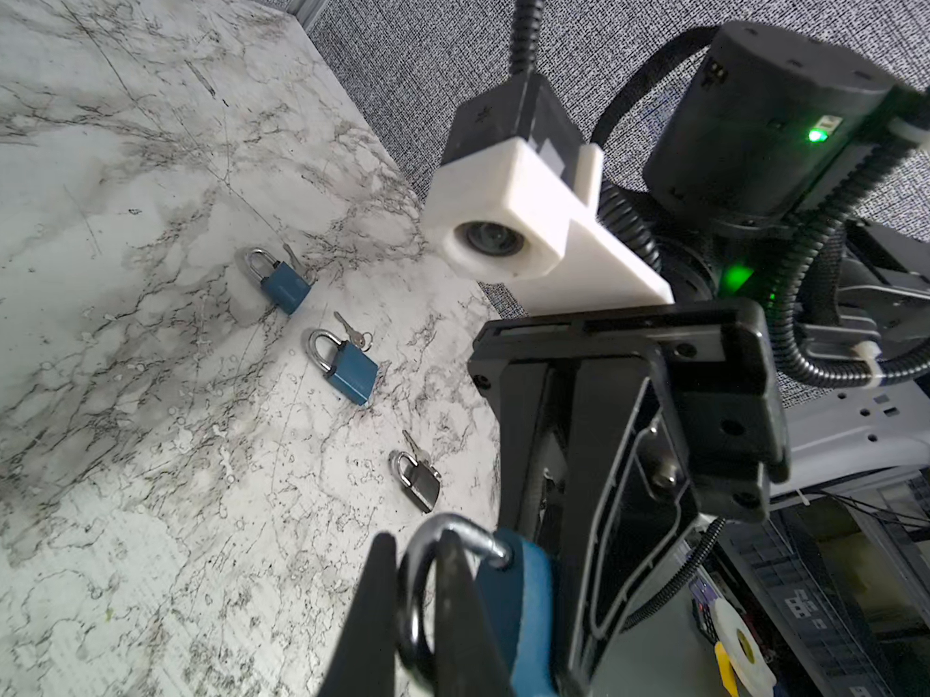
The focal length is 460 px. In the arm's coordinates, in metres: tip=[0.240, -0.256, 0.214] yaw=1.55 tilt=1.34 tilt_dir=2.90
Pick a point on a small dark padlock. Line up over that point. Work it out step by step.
Small dark padlock: at (416, 473)
Spot straight below the gripper: (407, 563)
Gap right in the image ≈ 0.202 m
Gap up in the image ≈ 0.153 m
Image right, in the arm's axes = (cos(yaw), sin(yaw)) = (cos(1.55), sin(1.55)) = (0.021, 1.000)
Image up, in the arm's axes = (-sin(yaw), cos(yaw)) = (-1.000, 0.021)
Move = gap right × image right + gap up × image up = 0.202 × (0.021, 1.000) + 0.153 × (-1.000, 0.021) = (-0.149, 0.205) m
Target = tip + move = (0.240, -0.256) + (-0.149, 0.205) = (0.091, -0.051) m
Length of the move = √((-0.149)² + 0.205²) = 0.253 m
Already lined up (within 0.02 m)? 0.253 ≥ 0.02, so no
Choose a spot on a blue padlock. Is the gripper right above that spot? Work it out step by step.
Blue padlock: at (284, 286)
Spot straight below the gripper: (407, 563)
Gap right in the image ≈ 0.042 m (measured parallel to the ground, though from here the point appears left of the landing spot)
Gap up in the image ≈ 0.258 m
Image right, in the arm's axes = (cos(yaw), sin(yaw)) = (cos(1.55), sin(1.55)) = (0.021, 1.000)
Image up, in the arm's axes = (-sin(yaw), cos(yaw)) = (-1.000, 0.021)
Move = gap right × image right + gap up × image up = 0.042 × (0.021, 1.000) + 0.258 × (-1.000, 0.021) = (-0.257, 0.047) m
Target = tip + move = (0.240, -0.256) + (-0.257, 0.047) = (-0.017, -0.209) m
Length of the move = √((-0.257)² + 0.047²) = 0.261 m
Lined up (within 0.02 m)? 0.261 ≥ 0.02, so no
